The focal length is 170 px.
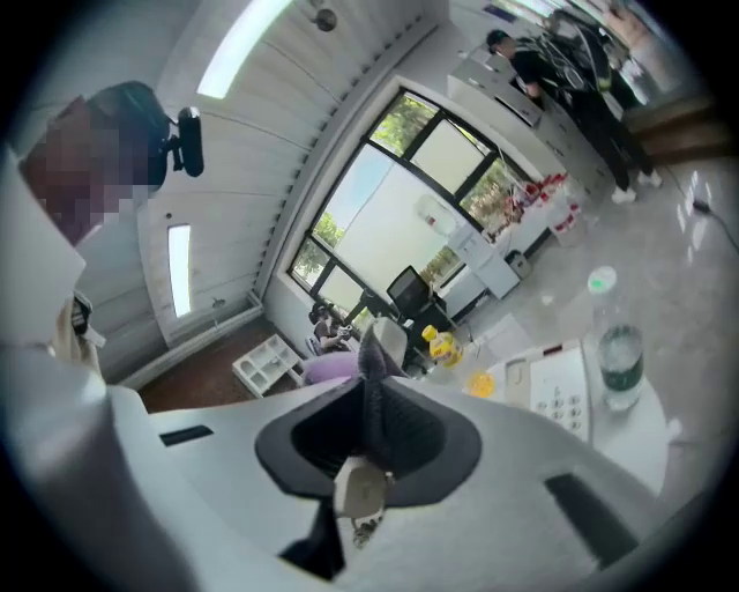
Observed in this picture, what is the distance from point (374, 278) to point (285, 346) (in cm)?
223.5

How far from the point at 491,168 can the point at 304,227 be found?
9.567 ft

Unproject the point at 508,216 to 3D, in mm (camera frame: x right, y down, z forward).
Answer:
(1678, -913, 1705)

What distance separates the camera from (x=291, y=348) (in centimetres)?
347.2

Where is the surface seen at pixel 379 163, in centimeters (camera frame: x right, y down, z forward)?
(10.8, -184.7, 217.8)

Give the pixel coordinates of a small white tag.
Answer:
[360,489]

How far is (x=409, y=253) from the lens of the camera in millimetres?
2506

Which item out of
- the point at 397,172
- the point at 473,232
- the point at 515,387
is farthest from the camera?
the point at 397,172

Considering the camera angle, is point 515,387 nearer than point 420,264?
Yes

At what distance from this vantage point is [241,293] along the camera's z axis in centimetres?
301.8

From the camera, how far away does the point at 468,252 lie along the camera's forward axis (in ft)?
5.321

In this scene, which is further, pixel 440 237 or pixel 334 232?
pixel 334 232

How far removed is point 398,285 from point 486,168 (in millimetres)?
1924

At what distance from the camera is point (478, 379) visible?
1.256 feet

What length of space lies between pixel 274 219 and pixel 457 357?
300.3 cm

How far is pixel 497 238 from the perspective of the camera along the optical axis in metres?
1.801

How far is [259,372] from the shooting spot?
8.113 feet

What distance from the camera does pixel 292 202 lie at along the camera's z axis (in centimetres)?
231.7
